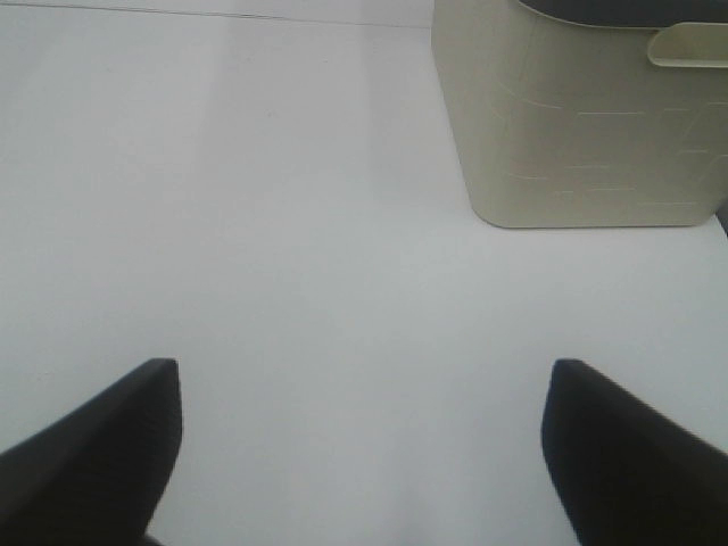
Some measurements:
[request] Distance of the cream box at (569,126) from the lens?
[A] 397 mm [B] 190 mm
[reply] [A] 397 mm
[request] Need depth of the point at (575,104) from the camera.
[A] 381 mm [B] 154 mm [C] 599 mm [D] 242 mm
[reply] [A] 381 mm
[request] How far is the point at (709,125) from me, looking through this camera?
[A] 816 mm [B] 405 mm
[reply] [B] 405 mm
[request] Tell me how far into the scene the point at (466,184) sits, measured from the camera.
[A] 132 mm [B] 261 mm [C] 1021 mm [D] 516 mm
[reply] [D] 516 mm
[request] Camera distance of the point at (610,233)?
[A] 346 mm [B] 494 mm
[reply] [B] 494 mm
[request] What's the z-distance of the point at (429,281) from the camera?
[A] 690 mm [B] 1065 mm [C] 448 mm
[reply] [C] 448 mm
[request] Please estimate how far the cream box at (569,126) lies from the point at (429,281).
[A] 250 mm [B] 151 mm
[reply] [B] 151 mm
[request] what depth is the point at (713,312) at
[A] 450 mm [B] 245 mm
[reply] [A] 450 mm
